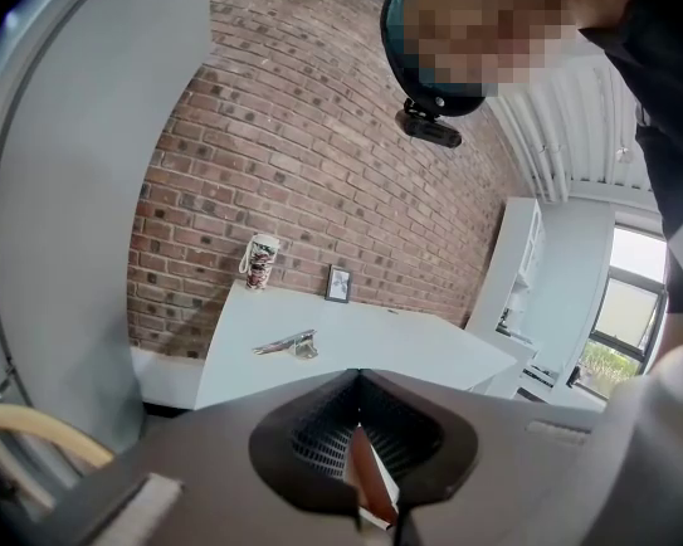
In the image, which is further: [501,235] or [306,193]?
[501,235]

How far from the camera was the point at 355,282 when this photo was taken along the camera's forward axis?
0.873m

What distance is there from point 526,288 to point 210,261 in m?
2.501

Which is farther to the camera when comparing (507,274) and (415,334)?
(507,274)

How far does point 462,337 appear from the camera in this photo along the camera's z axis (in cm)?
80.6

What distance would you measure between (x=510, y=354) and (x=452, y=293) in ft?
2.134

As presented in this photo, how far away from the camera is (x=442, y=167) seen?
919mm

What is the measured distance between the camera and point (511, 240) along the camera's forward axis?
1.174 meters

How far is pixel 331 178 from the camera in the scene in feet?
2.306

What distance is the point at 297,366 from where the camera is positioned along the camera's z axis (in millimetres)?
313

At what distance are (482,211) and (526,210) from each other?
413 mm

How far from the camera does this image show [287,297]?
652mm

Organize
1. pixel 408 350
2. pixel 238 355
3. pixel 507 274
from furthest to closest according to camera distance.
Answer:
pixel 507 274, pixel 408 350, pixel 238 355

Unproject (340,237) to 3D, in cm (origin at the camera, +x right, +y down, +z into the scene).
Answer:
(-0.6, -15.0, 78.5)

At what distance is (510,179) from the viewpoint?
1.300 m

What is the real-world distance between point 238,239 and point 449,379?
779 millimetres

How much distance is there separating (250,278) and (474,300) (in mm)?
1720

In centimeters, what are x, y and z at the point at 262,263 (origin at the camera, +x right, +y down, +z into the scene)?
(-24.7, -3.0, 57.5)

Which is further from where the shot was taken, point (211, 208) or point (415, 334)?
point (415, 334)

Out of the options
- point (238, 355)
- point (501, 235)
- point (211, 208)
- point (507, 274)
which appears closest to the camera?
point (238, 355)

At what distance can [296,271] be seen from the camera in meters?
0.744

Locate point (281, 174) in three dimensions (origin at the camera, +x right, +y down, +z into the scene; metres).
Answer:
(-0.217, -0.351, 0.627)

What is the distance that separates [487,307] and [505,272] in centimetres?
31.4
